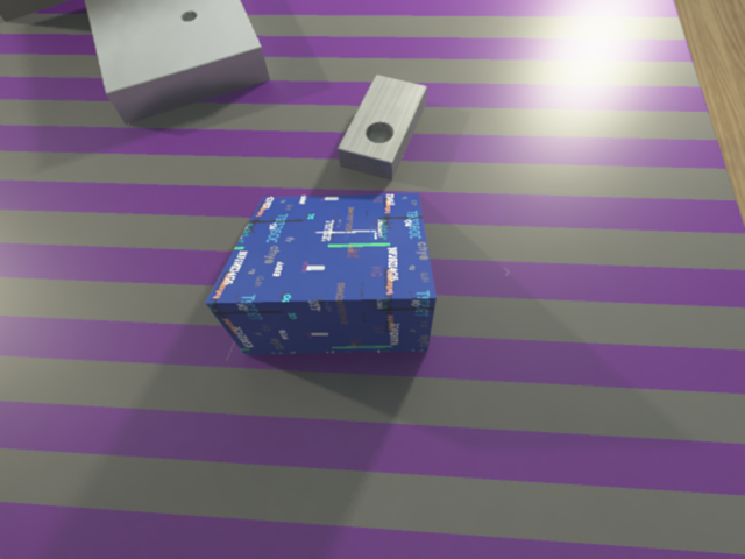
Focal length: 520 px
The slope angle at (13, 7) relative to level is 90°.
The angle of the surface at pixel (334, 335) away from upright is 0°.
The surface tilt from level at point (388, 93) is 0°.
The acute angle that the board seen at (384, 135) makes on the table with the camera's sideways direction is 69°.
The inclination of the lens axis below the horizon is 62°.
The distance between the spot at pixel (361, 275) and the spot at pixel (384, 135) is 5 in.
